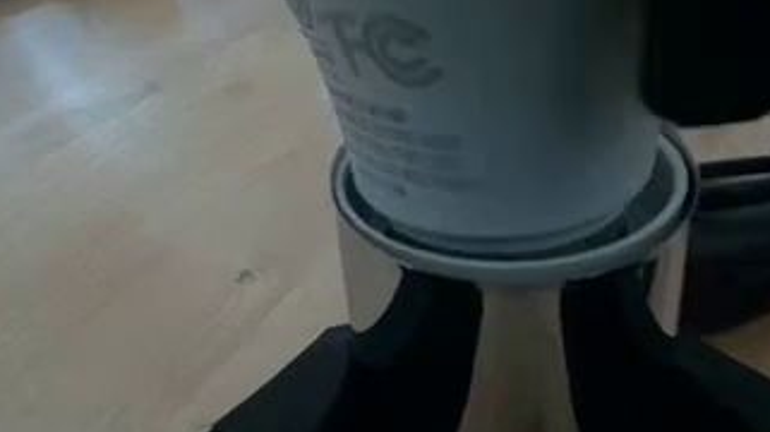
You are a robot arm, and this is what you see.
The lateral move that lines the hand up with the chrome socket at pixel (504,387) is 3 mm left.
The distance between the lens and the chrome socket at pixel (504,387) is 84 mm.
